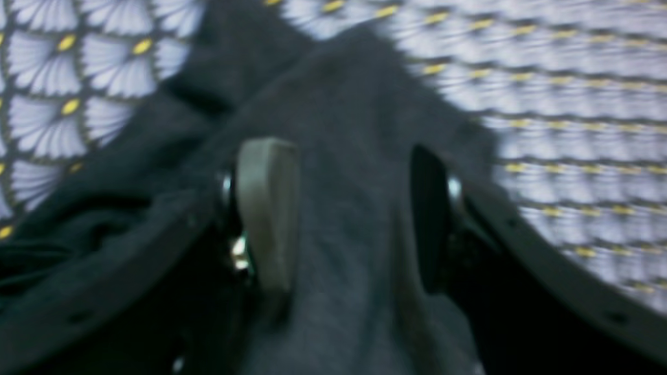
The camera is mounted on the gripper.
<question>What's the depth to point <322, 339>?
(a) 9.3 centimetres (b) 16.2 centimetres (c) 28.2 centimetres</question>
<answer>b</answer>
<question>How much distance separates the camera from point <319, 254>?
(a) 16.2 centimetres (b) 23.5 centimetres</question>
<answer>a</answer>
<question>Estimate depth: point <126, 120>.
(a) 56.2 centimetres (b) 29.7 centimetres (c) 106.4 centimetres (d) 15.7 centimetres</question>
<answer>d</answer>
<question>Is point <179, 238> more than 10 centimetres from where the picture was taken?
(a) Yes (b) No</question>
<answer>b</answer>
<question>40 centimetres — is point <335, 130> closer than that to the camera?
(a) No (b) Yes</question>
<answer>b</answer>
